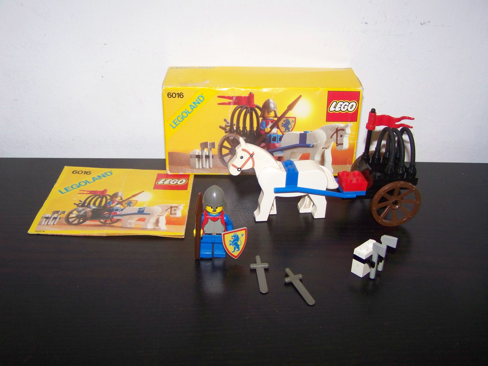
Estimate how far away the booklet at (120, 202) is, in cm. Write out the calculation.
Opposite edges: (44, 201), (189, 206)
Actual size ≈ 10.2 cm
Size in pixels = √((189 − 44)² + (206 − 201)²) = 145 px
Focal length ≈ 540 px
Distance from the camera = focal length × actual size ÷ size in pixels = 540 × 10.2 ÷ 145 = 38.0 cm
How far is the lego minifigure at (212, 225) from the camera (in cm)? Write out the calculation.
Opposite edges: (214, 184), (210, 257)
Actual size ≈ 4.3 cm
Size in pixels = √((214 − 210)² + (257 − 184)²) = 73 px
Distance from the camera = focal length × actual size ÷ size in pixels = 540 × 4.3 ÷ 73 = 31.8 cm
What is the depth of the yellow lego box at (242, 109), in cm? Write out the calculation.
Opposite edges: (163, 117), (359, 117)
Actual size ≈ 15.4 cm
Size in pixels = 359 − 163 = 196 px
Distance from the camera = focal length × actual size ÷ size in pixels = 540 × 15.4 ÷ 196 = 42.4 cm
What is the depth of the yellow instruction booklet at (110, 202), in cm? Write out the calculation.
Opposite edges: (44, 200), (189, 206)
Actual size ≈ 10.2 cm
Size in pixels = √((189 − 44)² + (206 − 200)²) = 145 px
Distance from the camera = focal length × actual size ÷ size in pixels = 540 × 10.2 ÷ 145 = 38.0 cm
